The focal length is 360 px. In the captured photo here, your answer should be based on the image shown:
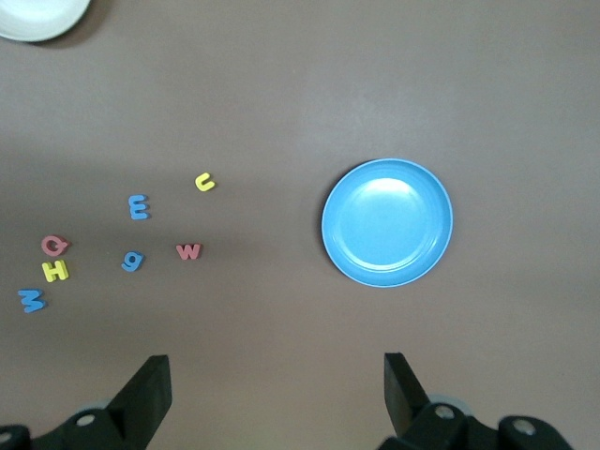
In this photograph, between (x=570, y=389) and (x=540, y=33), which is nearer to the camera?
(x=540, y=33)

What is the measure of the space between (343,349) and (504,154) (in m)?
0.400

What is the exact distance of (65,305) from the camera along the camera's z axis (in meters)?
0.581

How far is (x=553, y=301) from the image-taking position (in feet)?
1.961

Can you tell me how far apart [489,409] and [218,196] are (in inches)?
23.49

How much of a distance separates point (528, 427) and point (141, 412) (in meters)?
0.117

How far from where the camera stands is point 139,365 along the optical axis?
23.88 inches

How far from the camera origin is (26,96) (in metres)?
0.515

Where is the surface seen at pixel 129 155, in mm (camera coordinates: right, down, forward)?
(-255, -106, 536)

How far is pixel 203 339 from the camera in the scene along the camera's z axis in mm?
599

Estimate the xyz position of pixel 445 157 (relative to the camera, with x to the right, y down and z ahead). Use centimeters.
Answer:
(21.7, -10.5, 54.5)

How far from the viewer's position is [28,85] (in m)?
0.512

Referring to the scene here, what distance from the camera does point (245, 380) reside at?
0.616 meters

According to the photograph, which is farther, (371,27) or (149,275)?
(149,275)

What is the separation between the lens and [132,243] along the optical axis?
0.563 m

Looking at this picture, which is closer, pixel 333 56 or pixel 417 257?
pixel 333 56

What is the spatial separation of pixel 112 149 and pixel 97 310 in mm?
261

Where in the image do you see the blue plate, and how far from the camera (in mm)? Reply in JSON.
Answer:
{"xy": [386, 222], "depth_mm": 560}
